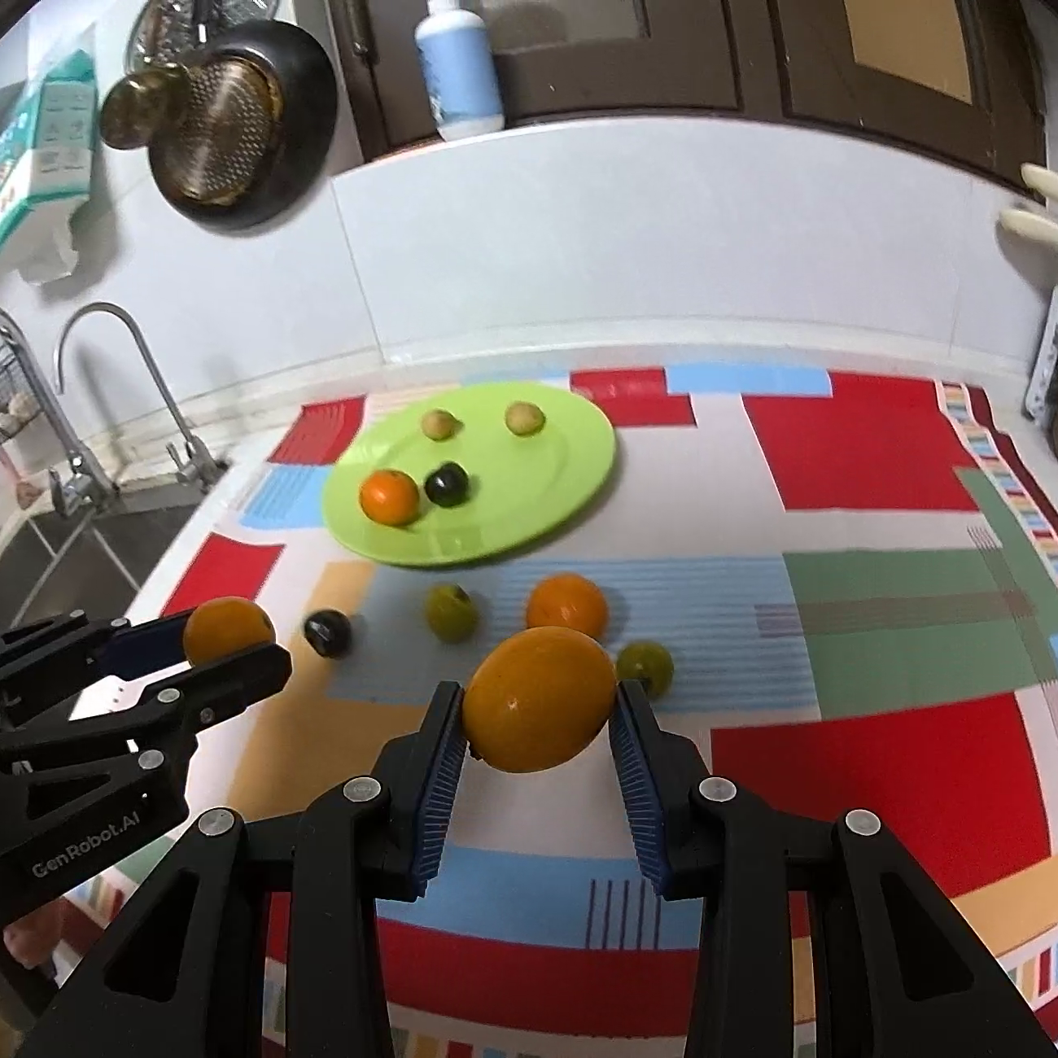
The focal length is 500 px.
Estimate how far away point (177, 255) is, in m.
0.363
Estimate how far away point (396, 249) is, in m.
0.373
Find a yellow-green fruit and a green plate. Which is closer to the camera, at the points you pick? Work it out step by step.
Yellow-green fruit: at (451, 611), depth ≈ 24.9 cm
Green plate: at (528, 483), depth ≈ 34.2 cm
Comparison: 24.9 < 34.2
Closer to the camera: yellow-green fruit
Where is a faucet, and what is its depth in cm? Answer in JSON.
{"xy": [198, 468], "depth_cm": 44.7}
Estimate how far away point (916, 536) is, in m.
0.260
